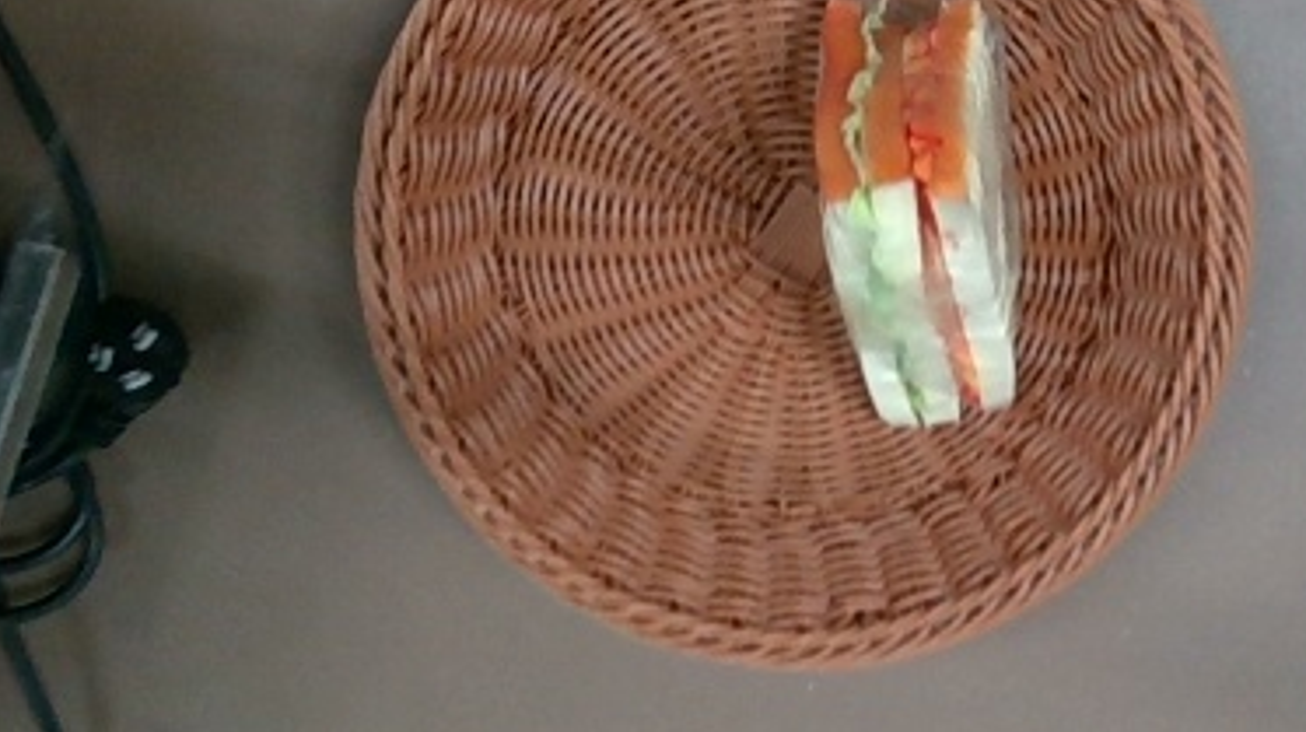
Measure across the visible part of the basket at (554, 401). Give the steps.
Physical size ≈ 29.2 cm
Edge pixels: (355, 225), (1251, 225)
Apparent size = 1251 - 355 = 896 px
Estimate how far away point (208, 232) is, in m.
0.49
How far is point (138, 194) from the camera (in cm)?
48.9
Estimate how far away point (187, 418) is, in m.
0.51
